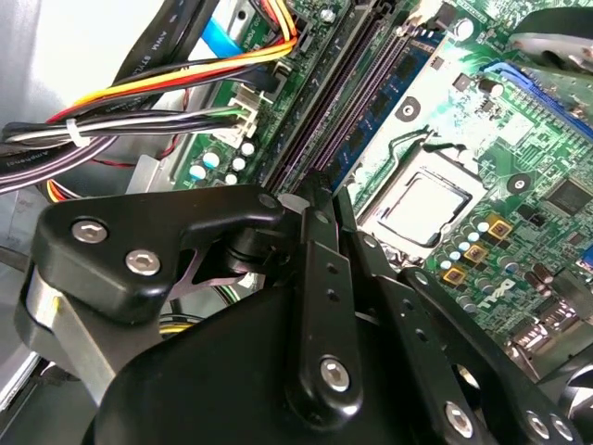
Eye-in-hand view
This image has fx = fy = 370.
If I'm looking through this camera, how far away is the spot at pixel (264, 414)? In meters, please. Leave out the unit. 0.062
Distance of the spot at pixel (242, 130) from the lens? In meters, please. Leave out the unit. 0.154
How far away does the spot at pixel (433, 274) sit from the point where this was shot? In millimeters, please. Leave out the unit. 219
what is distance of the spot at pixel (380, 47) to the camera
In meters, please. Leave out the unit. 0.152
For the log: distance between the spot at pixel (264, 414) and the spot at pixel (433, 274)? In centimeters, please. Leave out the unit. 18.0
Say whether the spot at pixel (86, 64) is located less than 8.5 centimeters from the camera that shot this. Nope
